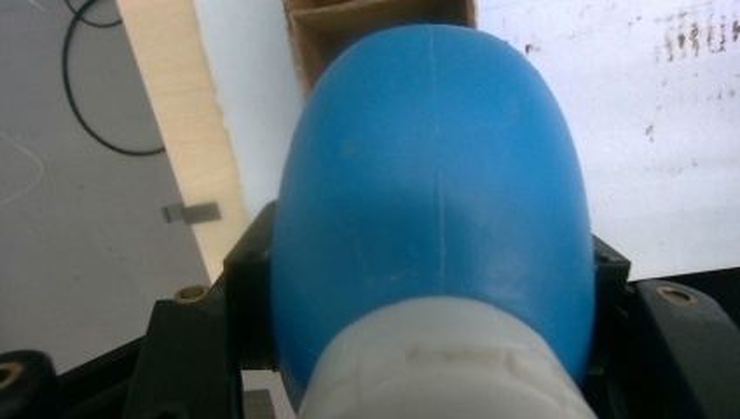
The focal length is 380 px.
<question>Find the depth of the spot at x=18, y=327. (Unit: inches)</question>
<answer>49.9 inches</answer>
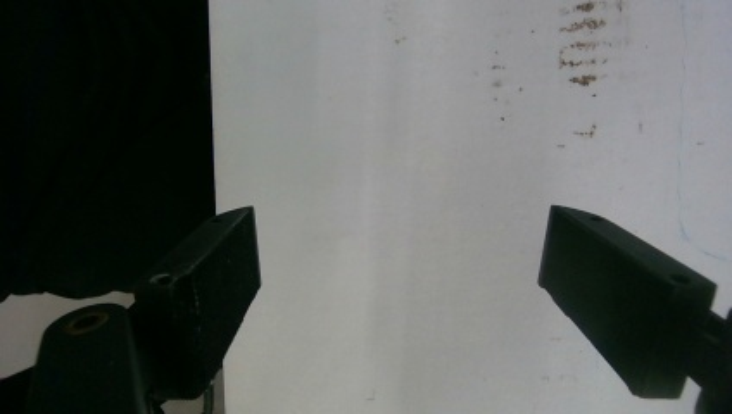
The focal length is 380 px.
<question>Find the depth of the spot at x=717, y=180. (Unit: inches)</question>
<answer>9.4 inches</answer>
